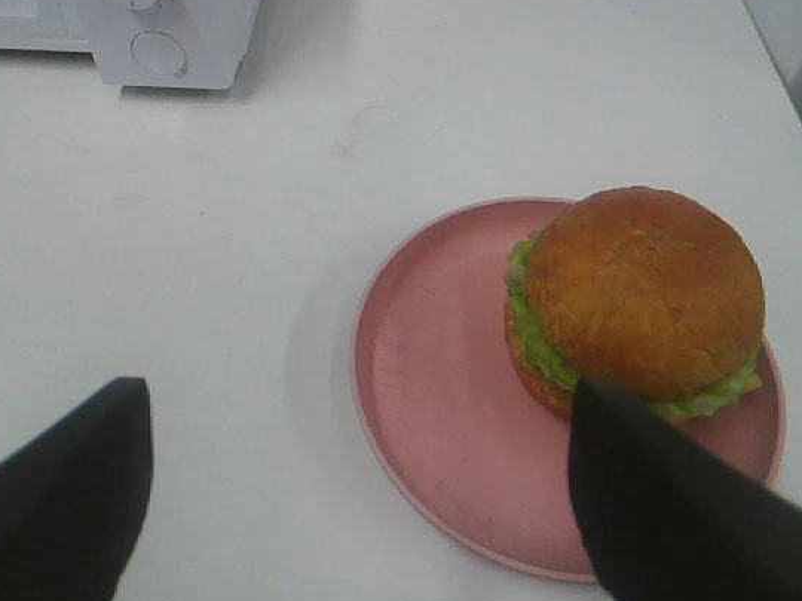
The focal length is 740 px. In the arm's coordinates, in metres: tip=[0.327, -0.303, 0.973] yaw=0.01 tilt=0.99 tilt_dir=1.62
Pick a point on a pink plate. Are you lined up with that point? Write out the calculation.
Pink plate: pixel (440, 398)
Spot straight below the gripper: below the picture
Offset right in the picture ~ 0.029 m
Offset up in the picture ~ 0.106 m
Picture right, in the arm's axes = (cos(yaw), sin(yaw)) = (cos(0.01), sin(0.01)) = (1.000, 0.010)
Picture up, in the arm's axes = (-sin(yaw), cos(yaw)) = (-0.010, 1.000)
Move = offset right * picture right + offset up * picture up = 0.029 * (1.000, 0.010) + 0.106 * (-0.010, 1.000) = (0.028, 0.106) m
Target = tip + move = (0.327, -0.303) + (0.028, 0.106) = (0.355, -0.197) m
Distance to move = sqrt(0.028**2 + 0.106**2) = 0.110 m
Lined up (within 0.02 m)? 0.110 >= 0.02, so no
